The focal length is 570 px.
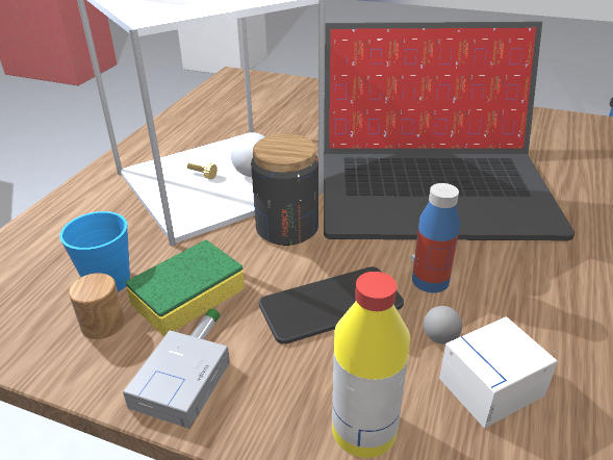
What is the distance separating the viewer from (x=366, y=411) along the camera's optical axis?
0.46 meters

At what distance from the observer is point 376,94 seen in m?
0.90

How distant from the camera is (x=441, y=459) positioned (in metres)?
0.50

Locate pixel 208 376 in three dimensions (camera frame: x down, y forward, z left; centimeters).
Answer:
(13.9, 54.3, 9.3)

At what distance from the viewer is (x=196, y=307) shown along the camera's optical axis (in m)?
0.63

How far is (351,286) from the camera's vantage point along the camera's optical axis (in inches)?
26.39

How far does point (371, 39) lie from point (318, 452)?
61.9 centimetres

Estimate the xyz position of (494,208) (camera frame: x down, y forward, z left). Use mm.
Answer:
(-29, 793, -261)

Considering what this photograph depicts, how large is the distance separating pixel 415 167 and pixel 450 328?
1.193 feet

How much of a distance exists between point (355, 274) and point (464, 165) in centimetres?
31.3

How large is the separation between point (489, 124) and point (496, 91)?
52 mm

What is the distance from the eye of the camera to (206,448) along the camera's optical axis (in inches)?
20.05

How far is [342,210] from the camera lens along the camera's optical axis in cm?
79.3

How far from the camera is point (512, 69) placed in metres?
0.88

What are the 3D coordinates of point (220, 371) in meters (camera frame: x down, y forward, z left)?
(0.140, 0.567, 0.086)

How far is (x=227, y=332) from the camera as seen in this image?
0.62 m

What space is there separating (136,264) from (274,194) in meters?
0.20

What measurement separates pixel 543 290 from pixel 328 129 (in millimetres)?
415
